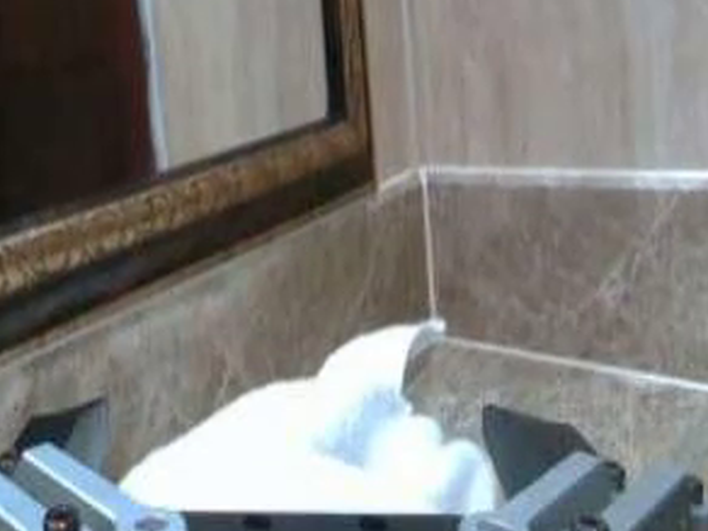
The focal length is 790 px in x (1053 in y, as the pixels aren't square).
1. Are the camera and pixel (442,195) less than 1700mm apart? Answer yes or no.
Yes
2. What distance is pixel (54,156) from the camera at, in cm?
About 121.4cm
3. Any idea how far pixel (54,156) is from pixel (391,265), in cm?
About 72.8cm
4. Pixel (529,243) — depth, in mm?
About 697mm
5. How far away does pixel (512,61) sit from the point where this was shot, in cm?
About 71.4cm
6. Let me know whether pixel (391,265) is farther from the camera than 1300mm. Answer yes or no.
No
